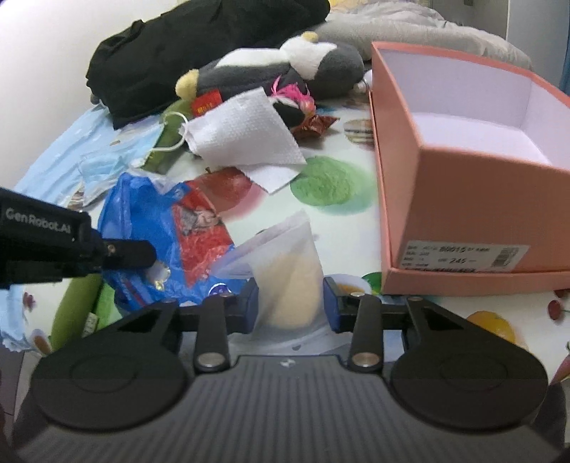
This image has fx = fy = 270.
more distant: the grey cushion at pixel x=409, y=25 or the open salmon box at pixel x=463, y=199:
grey cushion
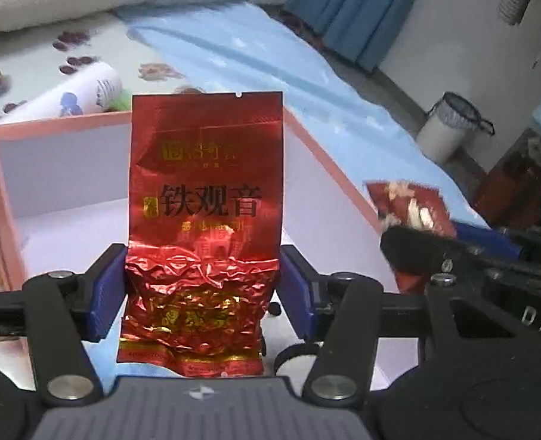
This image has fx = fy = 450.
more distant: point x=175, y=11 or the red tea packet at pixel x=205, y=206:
point x=175, y=11
